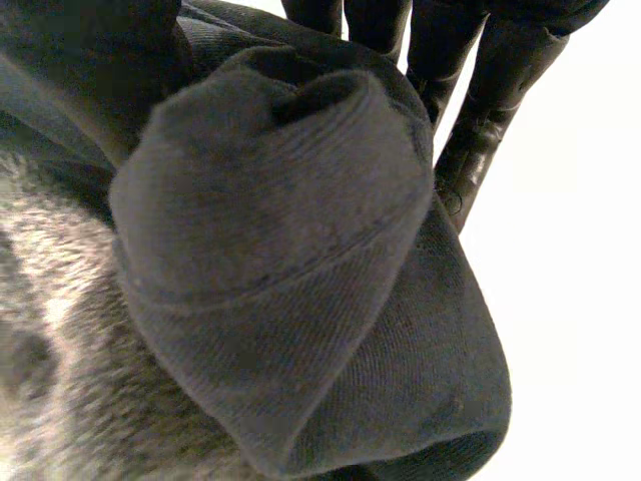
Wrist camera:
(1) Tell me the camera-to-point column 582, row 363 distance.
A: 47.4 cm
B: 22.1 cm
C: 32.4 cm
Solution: A
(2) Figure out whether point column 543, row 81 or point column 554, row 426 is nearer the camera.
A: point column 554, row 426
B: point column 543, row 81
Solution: A
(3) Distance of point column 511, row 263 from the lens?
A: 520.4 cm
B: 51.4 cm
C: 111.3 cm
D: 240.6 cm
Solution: B
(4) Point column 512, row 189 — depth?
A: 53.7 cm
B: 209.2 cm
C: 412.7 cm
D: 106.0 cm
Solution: A
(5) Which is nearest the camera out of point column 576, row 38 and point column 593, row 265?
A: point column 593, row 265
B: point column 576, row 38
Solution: A
